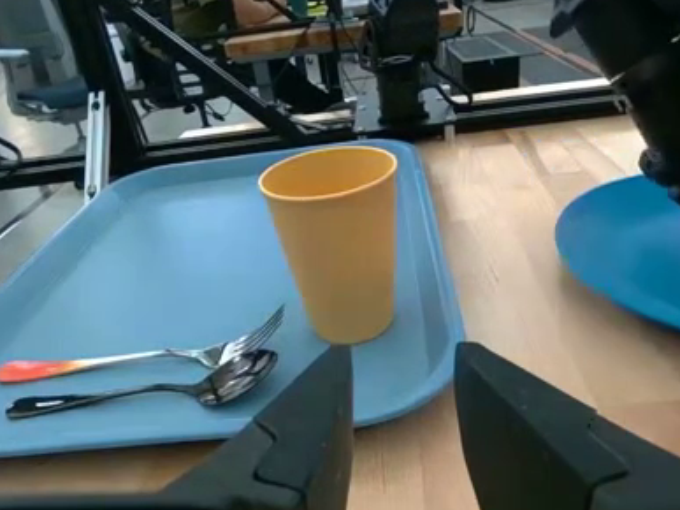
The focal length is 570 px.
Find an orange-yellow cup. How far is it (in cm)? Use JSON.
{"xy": [348, 238], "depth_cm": 31.7}
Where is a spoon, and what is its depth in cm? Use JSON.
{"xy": [236, 378], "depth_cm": 32.2}
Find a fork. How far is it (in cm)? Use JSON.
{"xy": [20, 371], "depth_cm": 37.2}
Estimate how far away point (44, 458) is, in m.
0.311
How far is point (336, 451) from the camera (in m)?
0.077
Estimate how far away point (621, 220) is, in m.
0.445
